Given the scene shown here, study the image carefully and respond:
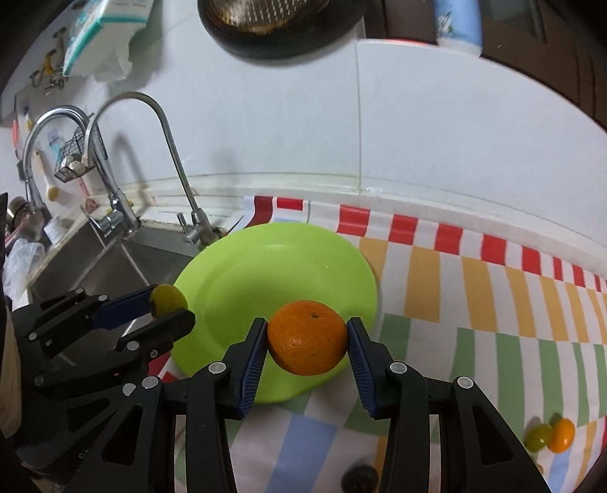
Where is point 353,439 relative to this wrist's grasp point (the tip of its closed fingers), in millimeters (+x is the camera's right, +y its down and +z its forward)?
(33, 97, 5)

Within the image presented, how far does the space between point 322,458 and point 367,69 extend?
36.9cm

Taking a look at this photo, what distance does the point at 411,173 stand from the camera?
0.263 meters

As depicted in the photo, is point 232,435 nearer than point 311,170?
Yes

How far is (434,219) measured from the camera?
0.276 m

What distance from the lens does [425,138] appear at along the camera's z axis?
22.4 centimetres

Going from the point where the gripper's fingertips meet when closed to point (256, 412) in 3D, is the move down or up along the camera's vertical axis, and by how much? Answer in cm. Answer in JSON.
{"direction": "down", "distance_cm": 8.5}

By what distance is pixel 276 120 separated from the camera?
272 millimetres

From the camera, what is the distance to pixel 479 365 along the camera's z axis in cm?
15.6

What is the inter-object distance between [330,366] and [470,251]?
26.2 cm

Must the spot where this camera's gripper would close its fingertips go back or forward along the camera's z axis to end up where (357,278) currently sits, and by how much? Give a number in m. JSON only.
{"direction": "forward", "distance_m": 0.099}

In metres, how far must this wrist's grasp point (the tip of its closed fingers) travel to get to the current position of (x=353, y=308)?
0.087

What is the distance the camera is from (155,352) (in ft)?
0.333

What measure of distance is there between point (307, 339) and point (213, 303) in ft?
0.543

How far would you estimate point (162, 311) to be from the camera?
0.138 metres

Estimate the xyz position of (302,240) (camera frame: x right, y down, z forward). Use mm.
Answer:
(-5, -25, 282)

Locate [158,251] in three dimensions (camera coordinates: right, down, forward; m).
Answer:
(-0.270, -0.017, 0.362)

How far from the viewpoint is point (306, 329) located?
0.350 feet

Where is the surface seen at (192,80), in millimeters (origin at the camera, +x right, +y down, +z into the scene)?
(-179, -280, 249)

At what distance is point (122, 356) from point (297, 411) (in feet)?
0.435

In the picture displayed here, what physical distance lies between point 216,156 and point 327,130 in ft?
0.650

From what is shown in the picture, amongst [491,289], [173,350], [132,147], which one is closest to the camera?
[173,350]

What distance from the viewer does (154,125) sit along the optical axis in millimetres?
328

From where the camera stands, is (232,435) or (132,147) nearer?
(232,435)

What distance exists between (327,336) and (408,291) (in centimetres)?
15.6

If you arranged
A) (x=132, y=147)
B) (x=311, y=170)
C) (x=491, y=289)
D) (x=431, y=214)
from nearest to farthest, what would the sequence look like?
(x=491, y=289), (x=431, y=214), (x=311, y=170), (x=132, y=147)

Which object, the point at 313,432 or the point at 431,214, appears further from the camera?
the point at 431,214
